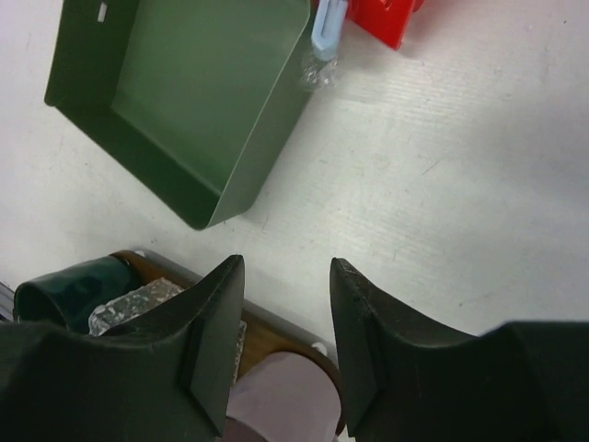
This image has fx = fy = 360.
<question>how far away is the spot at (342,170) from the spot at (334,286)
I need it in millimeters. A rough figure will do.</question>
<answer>165</answer>
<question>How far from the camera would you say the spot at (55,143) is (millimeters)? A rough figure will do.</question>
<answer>436</answer>
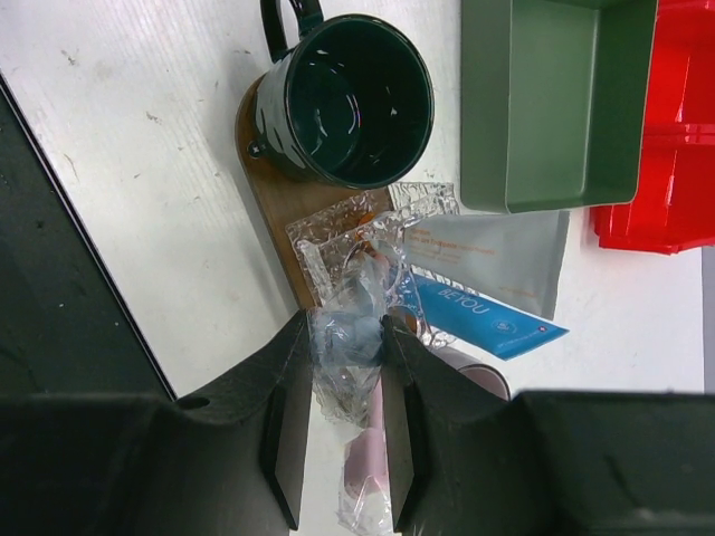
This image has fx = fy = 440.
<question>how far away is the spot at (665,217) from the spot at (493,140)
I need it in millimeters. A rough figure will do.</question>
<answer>357</answer>
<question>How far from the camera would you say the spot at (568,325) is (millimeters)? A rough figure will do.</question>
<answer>523</answer>
